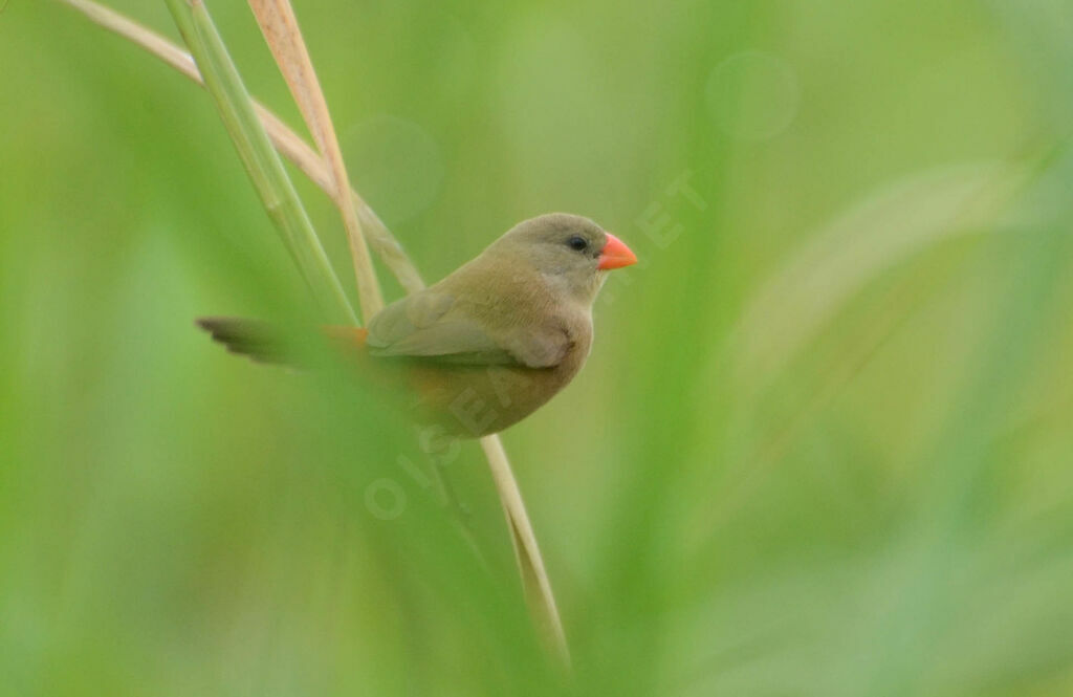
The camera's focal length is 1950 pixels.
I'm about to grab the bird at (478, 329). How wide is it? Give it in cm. 4.0 cm.
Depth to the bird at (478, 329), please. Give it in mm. 459 mm.
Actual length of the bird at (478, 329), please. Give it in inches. 3.9 in.
